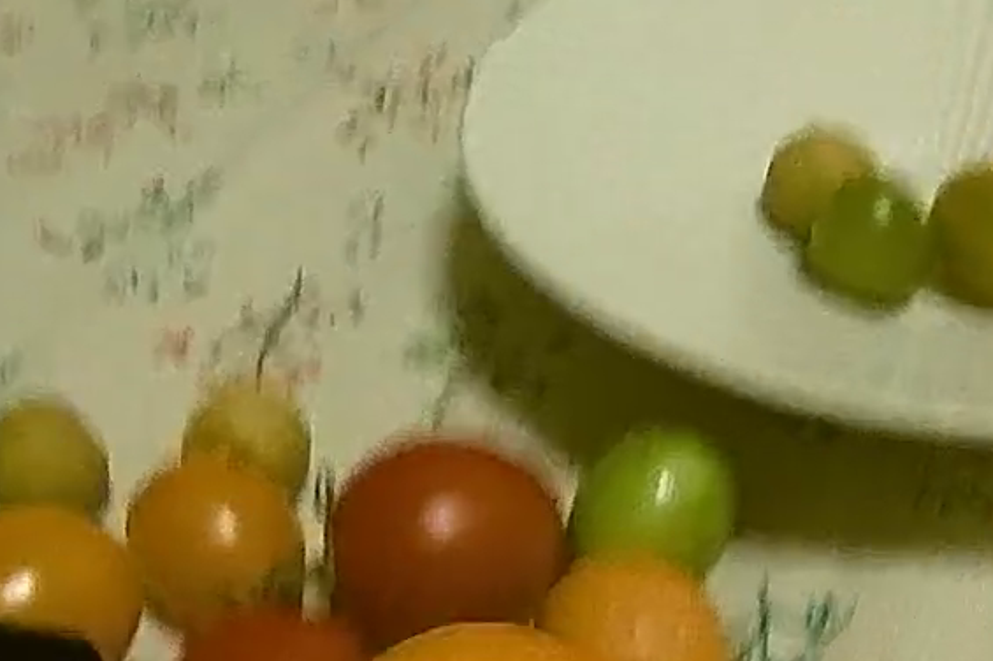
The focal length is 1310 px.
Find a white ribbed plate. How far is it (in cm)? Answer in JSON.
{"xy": [630, 115], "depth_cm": 30.6}
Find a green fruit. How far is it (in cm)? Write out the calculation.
Pixel: (863, 248)
Edges: (823, 212), (923, 277)
Size in the image = √((923 - 823)² + (277 - 212)²) = 119 px
Real size ≈ 2.6 cm
Distance = focal length × real size / size in the image = 1310 × 2.6 / 119 = 28.6 cm
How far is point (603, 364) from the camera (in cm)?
27.8
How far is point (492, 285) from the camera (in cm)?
30.3
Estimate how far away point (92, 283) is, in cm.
32.7
